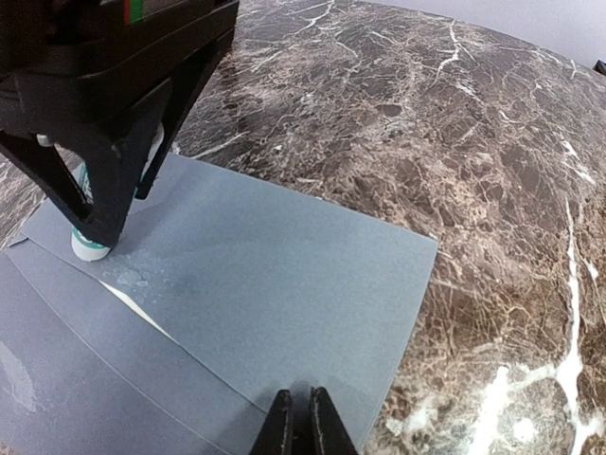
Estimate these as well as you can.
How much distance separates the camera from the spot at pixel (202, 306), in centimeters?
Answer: Roughly 12.1 cm
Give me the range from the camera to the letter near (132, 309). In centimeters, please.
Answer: Roughly 12.3 cm
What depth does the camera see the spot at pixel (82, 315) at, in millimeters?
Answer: Roughly 122 mm
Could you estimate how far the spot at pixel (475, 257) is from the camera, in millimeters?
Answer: Roughly 125 mm
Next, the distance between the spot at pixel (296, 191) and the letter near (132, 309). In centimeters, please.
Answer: Roughly 9.3 cm
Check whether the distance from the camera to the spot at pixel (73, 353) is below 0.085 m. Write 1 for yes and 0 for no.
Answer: 0
